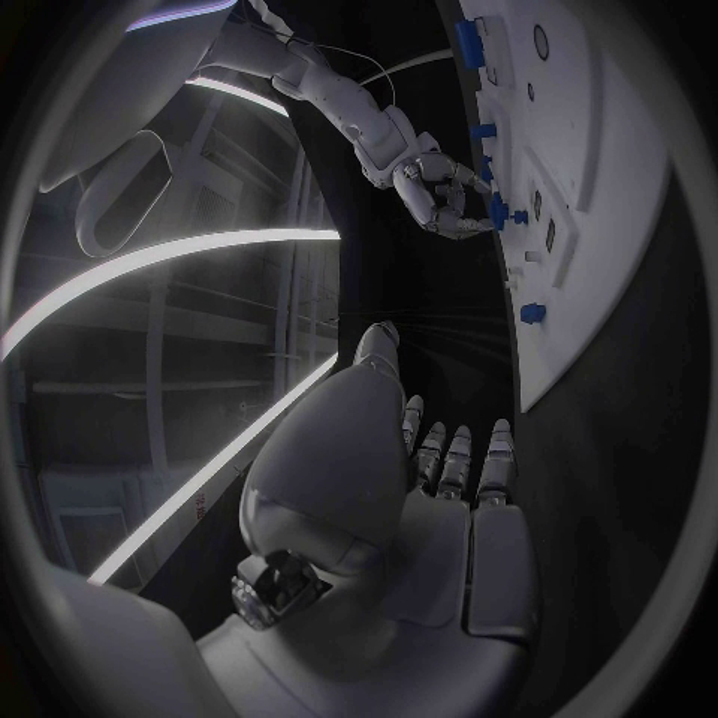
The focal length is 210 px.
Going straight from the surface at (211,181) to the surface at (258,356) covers 189 cm.
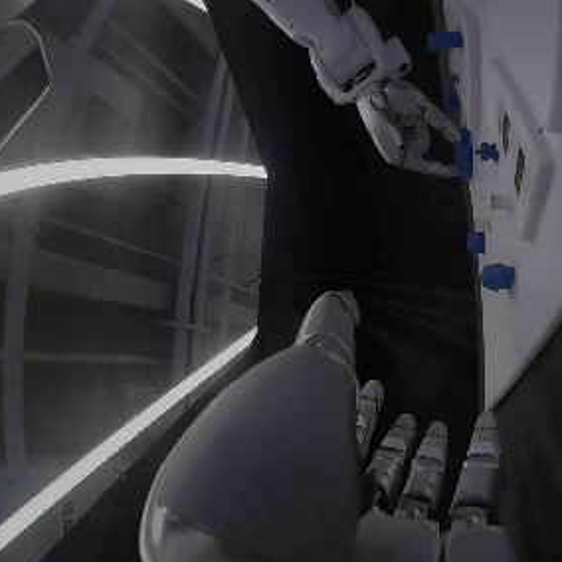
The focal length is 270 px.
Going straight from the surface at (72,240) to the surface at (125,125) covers 112 cm.
